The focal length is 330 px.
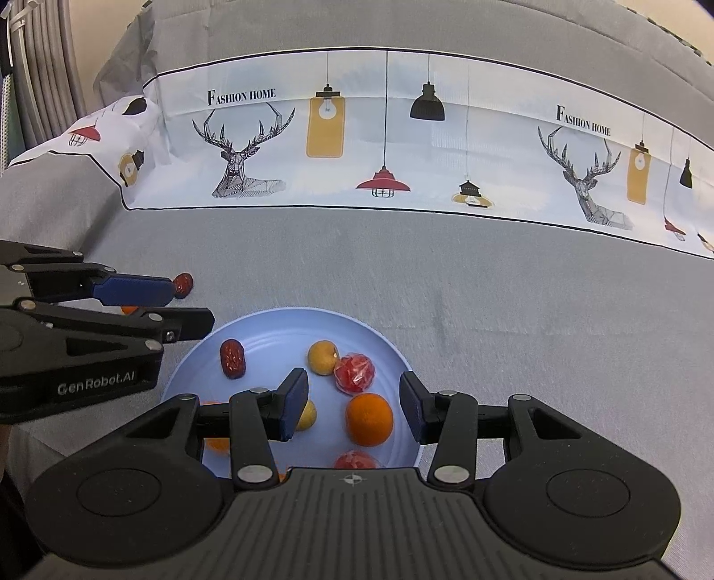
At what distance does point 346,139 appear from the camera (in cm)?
51.1

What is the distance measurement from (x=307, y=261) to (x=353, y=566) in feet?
1.165

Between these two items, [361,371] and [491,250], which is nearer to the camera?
[361,371]

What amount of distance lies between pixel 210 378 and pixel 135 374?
0.552ft

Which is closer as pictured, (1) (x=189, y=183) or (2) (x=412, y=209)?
(2) (x=412, y=209)

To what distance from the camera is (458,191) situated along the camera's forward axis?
1.601 ft

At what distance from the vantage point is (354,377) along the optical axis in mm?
246

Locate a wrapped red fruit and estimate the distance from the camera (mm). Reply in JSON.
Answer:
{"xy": [355, 373], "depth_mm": 247}

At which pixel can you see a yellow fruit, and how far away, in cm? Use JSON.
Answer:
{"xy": [322, 356], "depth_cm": 26.3}

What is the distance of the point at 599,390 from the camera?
0.247m

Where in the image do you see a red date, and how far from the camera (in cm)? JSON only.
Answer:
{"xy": [232, 358], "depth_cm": 26.2}

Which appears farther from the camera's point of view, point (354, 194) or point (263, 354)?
point (354, 194)

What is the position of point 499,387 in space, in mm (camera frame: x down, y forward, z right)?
(75, 261, 124)

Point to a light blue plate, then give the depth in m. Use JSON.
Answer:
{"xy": [384, 339], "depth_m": 0.268}

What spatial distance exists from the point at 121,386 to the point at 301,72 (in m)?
0.556

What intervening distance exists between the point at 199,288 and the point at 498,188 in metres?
0.469

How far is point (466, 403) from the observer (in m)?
0.091

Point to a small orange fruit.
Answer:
[130, 309]

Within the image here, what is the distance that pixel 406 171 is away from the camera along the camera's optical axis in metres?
0.507

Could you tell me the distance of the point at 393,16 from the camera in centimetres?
39.6

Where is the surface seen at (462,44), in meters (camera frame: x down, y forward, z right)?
(-0.422, 0.410, 0.176)

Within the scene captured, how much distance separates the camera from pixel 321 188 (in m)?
0.495
